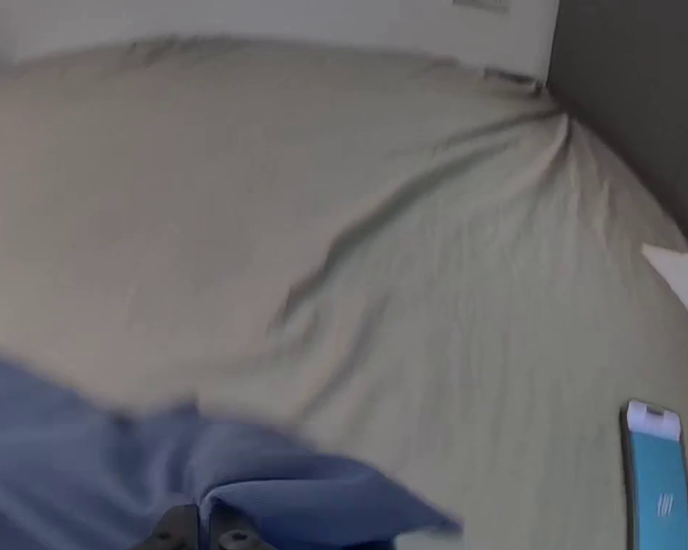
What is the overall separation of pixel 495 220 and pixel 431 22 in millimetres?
1005

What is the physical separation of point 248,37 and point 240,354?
1.29 m

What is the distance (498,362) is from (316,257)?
180 mm

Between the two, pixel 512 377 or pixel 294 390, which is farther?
pixel 512 377

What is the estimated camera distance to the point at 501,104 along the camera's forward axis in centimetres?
90.7

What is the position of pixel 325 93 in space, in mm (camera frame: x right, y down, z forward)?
(-18, -359, 779)

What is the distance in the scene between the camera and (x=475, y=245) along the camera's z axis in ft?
1.41

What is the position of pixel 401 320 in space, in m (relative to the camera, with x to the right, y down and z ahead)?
(0.047, 0.035, 0.331)

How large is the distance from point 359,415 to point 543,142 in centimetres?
70.6

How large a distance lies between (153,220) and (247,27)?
111.2 cm

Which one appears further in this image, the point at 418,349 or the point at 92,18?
the point at 92,18

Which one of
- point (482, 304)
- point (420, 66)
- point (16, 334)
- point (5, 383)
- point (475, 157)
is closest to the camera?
point (5, 383)

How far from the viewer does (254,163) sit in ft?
1.67

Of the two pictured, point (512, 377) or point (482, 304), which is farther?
point (482, 304)

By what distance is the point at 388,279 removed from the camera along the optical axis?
1.203 ft

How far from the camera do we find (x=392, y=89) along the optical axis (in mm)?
856

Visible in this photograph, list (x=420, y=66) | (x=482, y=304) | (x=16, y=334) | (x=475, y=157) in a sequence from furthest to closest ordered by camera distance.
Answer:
(x=420, y=66) > (x=475, y=157) > (x=482, y=304) > (x=16, y=334)

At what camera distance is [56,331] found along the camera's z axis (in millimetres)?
266

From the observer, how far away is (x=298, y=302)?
0.33 meters

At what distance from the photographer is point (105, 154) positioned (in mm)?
515

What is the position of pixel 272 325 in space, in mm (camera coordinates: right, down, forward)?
(-53, 38, 306)

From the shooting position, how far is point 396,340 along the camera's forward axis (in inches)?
12.38

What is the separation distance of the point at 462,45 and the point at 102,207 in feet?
4.06
